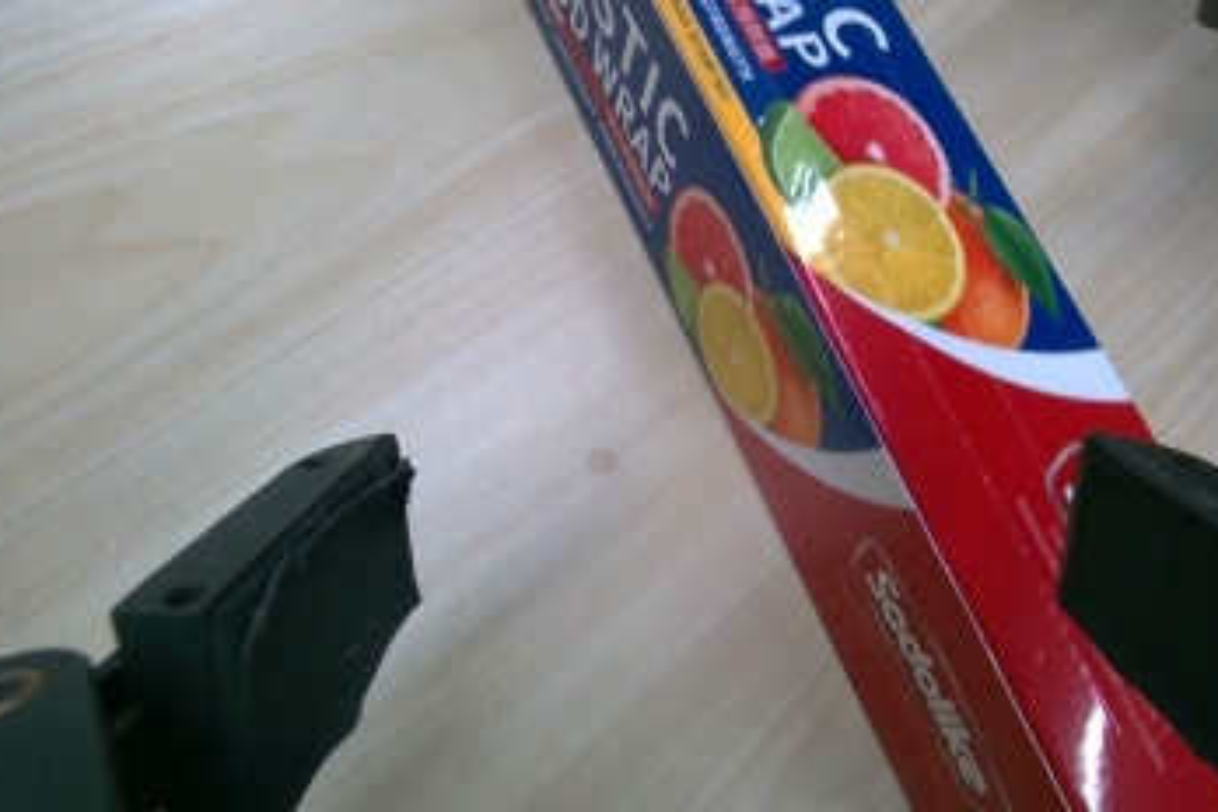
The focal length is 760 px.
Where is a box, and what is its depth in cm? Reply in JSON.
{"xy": [904, 365], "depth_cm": 12.9}
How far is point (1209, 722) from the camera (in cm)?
7.2
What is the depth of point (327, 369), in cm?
15.7
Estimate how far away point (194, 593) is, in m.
0.062
